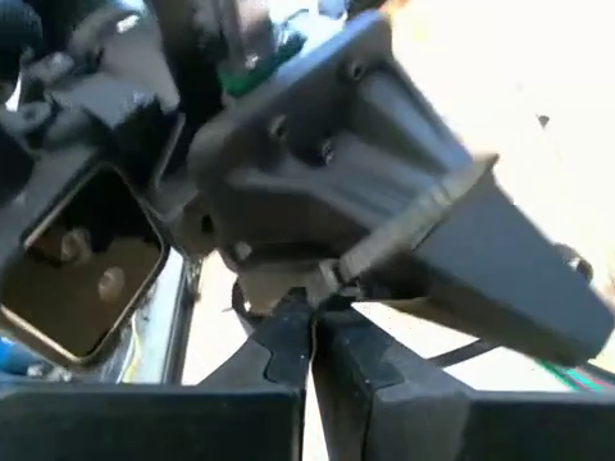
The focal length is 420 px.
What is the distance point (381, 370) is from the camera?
6.4 centimetres

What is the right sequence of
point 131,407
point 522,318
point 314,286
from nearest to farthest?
point 131,407 < point 522,318 < point 314,286

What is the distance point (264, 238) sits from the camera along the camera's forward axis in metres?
0.106

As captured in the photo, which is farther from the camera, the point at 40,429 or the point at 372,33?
the point at 372,33

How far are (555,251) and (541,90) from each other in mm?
234

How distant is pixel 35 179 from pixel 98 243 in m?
0.022

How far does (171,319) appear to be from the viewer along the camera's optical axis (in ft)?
1.840

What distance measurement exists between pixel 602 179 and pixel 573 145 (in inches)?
1.18

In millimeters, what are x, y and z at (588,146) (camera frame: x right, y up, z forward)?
(155, 46, 242)

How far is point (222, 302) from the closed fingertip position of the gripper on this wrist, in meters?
0.411

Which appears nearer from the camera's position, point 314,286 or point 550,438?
point 550,438

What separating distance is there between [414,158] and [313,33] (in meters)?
0.039

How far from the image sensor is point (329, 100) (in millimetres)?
97

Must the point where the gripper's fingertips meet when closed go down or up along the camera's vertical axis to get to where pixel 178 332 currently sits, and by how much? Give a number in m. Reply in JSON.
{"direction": "down", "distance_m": 0.115}

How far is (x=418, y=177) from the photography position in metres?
0.100

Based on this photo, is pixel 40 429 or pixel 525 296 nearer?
pixel 40 429

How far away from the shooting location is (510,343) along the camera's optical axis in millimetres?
94

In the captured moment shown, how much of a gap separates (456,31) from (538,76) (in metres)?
0.114

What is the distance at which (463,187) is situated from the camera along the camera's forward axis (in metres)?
0.094

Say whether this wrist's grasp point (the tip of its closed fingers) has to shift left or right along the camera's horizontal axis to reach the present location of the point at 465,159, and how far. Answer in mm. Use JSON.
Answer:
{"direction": "right", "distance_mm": 36}

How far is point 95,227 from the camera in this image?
102 millimetres

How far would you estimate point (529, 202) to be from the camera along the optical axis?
0.837 feet

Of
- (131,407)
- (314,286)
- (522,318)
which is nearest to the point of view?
(131,407)

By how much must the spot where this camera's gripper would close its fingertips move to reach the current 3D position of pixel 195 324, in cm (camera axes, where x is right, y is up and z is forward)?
(-14.8, -10.4, 42.4)

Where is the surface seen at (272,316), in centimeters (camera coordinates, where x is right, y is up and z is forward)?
(-0.7, -1.7, 8.3)

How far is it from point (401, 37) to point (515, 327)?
41.4 centimetres

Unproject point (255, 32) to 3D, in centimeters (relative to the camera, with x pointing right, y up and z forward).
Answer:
(-1.1, 4.2, 8.7)
